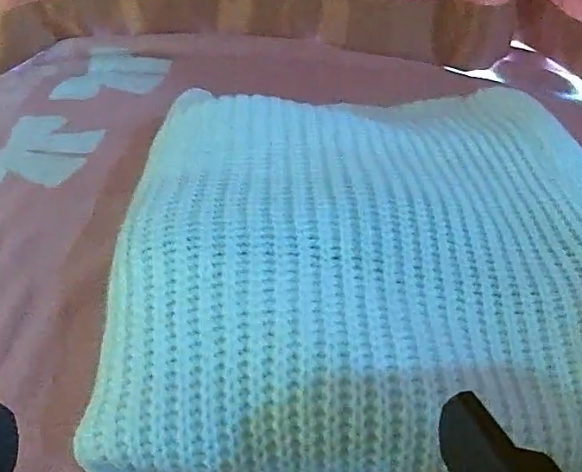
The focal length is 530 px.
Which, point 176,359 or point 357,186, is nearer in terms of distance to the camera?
point 176,359

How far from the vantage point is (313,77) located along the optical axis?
0.453m

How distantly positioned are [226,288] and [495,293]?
0.094 meters

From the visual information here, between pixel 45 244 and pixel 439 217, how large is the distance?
0.201 meters

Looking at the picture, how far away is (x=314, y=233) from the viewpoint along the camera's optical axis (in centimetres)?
19.1

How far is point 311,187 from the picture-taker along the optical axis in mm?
211

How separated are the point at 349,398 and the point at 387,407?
0.012 m

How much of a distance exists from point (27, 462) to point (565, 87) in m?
0.577

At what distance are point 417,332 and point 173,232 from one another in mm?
92

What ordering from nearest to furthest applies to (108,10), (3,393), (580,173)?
(3,393), (580,173), (108,10)

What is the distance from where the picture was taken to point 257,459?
146mm

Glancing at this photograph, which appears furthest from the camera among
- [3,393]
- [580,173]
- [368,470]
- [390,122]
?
[390,122]

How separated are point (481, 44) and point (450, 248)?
0.382 meters

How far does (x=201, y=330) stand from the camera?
0.536ft

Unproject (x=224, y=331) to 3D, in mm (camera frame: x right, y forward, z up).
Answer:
(-20, 163, -30)

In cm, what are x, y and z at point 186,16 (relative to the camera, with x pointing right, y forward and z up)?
(-9.5, 46.8, 21.0)

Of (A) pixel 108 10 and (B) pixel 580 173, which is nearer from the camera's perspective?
(B) pixel 580 173

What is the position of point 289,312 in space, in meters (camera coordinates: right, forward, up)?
(0.000, 0.168, -0.024)

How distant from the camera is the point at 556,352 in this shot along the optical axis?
160mm

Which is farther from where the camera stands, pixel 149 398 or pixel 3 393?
pixel 3 393

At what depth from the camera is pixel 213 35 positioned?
0.484m

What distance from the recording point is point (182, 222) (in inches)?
7.48

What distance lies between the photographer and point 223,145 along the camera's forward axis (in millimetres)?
234
